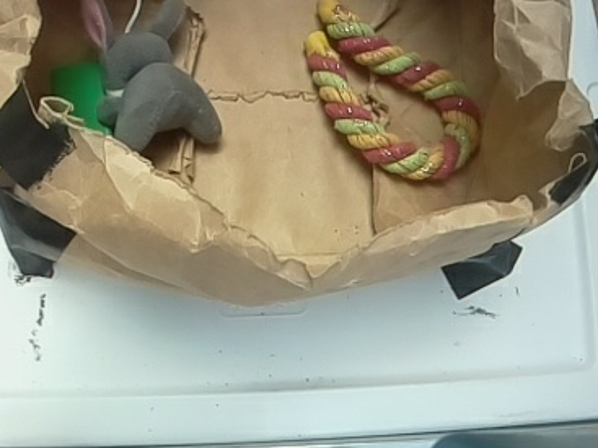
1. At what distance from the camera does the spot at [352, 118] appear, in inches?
About 11.7 inches from the camera.
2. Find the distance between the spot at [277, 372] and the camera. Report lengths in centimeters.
I'd say 27.8 centimeters.
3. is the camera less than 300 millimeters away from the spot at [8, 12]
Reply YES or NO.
YES
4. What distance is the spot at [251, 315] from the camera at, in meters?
About 0.283 meters.
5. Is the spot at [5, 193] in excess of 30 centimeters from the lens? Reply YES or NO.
NO
